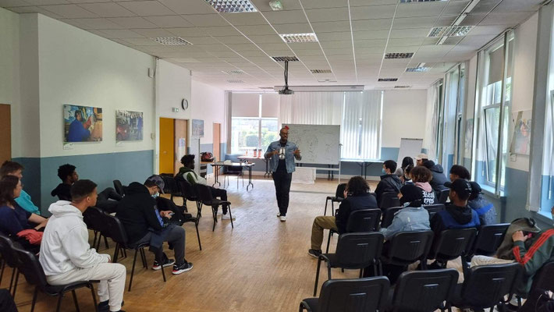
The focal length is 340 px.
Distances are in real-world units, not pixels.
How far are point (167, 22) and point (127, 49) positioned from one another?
7.47 feet

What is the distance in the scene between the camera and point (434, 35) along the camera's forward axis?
5.89 m

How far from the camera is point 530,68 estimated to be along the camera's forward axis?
15.5 ft

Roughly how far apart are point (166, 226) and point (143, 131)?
4.62m

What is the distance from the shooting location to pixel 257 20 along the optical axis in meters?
5.27

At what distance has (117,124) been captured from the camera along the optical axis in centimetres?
700

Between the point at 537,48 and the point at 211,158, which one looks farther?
the point at 211,158

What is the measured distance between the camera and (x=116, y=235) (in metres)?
3.54

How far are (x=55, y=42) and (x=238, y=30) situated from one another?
9.65 ft

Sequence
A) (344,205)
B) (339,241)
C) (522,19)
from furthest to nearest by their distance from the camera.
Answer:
(522,19), (344,205), (339,241)

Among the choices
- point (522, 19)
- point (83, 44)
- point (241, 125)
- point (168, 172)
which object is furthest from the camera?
point (241, 125)

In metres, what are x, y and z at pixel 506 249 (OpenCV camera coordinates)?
(1.94, 0.79, 2.88)

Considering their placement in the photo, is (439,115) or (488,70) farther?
(439,115)

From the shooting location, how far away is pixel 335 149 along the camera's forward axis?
429 inches

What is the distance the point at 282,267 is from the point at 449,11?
412 cm

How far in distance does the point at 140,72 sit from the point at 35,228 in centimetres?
498

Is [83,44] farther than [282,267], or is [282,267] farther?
[83,44]

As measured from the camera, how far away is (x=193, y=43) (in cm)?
675

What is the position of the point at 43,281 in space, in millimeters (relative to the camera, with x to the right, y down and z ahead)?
(-1700, 917, 2488)

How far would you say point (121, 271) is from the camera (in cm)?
282

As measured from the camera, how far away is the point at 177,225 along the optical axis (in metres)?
4.37

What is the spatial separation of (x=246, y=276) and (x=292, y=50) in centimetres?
482

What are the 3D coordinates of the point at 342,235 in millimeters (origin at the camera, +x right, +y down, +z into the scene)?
(577, 708, 3027)
